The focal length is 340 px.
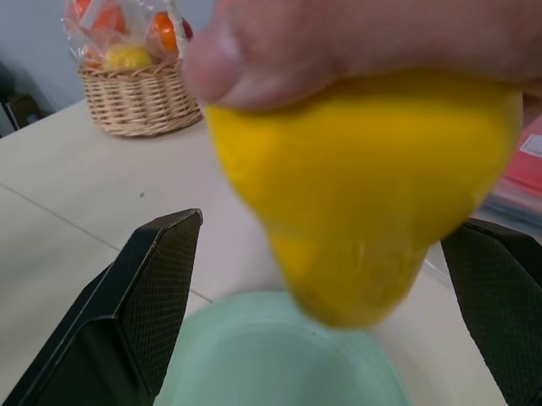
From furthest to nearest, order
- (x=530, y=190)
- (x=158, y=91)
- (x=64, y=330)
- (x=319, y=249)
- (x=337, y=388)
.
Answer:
(x=158, y=91)
(x=530, y=190)
(x=337, y=388)
(x=319, y=249)
(x=64, y=330)

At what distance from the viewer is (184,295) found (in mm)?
86

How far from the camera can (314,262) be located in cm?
8.2

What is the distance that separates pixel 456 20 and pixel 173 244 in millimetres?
70

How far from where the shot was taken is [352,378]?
0.736 ft

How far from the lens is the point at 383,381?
21.4cm

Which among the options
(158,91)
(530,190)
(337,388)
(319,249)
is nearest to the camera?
(319,249)

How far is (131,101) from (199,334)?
34.4 cm

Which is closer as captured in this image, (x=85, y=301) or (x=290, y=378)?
(x=85, y=301)

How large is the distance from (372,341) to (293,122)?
21.5cm

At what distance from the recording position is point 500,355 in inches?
2.82

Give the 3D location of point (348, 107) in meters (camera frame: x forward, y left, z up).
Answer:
(0.062, -0.015, 0.018)

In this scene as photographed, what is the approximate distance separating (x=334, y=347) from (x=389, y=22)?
23.3cm

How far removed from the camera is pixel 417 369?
22.5 centimetres

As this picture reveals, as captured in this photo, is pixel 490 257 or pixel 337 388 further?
pixel 337 388

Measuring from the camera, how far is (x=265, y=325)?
26.0 cm

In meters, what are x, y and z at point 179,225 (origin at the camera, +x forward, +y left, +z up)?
(0.084, 0.022, -0.006)

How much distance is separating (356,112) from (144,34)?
47.5 centimetres

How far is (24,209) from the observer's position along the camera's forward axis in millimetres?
406

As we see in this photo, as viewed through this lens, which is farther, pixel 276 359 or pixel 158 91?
pixel 158 91

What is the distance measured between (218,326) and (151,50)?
38.4 cm

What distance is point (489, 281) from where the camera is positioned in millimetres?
74

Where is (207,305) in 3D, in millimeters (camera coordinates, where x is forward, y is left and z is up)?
(284, 50, -88)
